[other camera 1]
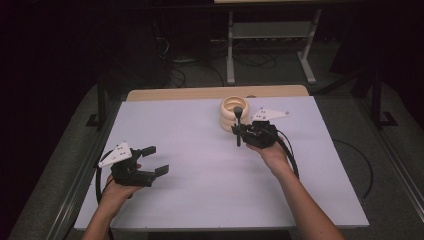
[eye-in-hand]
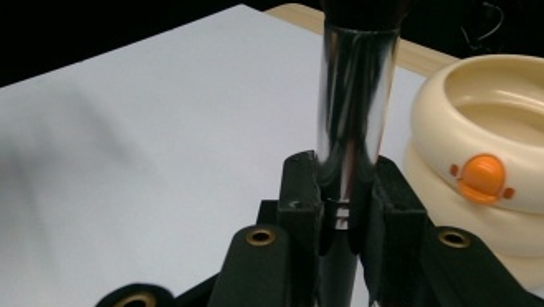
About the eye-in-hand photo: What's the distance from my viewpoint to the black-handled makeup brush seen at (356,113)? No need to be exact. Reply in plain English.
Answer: Estimated at 6cm.
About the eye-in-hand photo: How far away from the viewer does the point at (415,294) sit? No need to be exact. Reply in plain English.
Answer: Somewhere near 7cm.
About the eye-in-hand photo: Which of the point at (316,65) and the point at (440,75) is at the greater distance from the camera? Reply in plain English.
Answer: The farther one is the point at (316,65).
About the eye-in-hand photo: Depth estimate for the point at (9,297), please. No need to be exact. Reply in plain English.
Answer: 23cm.
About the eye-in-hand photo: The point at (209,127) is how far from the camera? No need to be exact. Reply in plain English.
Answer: The camera is 34cm from the point at (209,127).
